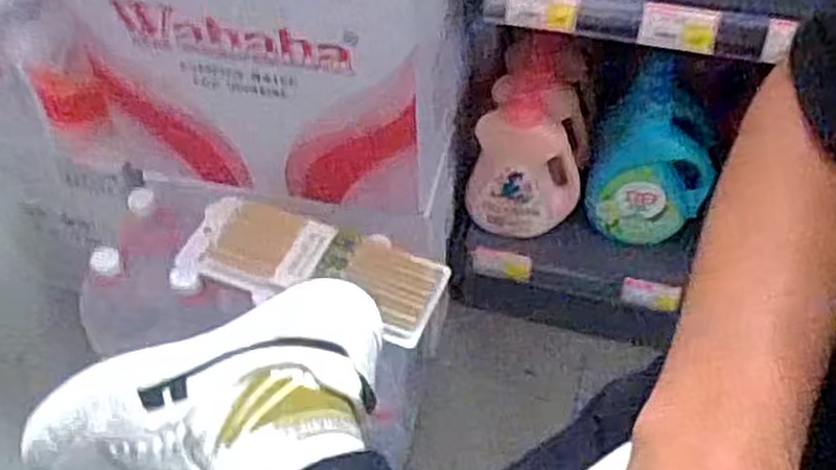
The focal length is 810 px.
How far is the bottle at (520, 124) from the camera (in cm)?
103.9
